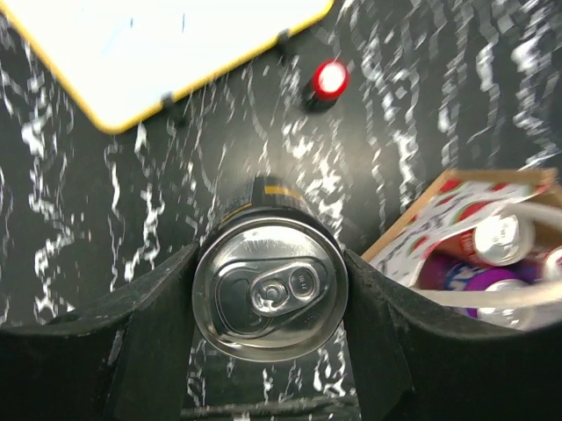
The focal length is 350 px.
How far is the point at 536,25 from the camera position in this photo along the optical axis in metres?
0.420

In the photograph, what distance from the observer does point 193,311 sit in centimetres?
12.0

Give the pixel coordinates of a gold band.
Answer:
(281,191)

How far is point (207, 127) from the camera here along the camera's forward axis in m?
0.411

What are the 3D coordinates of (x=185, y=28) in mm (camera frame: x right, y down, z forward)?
(-91, -189, 349)

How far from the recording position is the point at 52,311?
416 mm

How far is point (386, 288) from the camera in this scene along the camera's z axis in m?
0.099

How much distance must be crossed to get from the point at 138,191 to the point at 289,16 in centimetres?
26.4

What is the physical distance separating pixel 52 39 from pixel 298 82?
0.837 feet

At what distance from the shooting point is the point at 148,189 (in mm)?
413

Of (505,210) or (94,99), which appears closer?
(505,210)

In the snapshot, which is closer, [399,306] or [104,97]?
[399,306]

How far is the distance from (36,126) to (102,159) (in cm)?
8.6

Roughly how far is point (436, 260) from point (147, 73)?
0.380 m

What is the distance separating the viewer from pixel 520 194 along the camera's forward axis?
0.925 feet

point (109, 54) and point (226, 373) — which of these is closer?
point (109, 54)

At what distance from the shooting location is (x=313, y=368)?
43.4 centimetres

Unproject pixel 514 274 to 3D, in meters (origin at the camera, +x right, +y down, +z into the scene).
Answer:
(0.227, 0.058, 0.322)
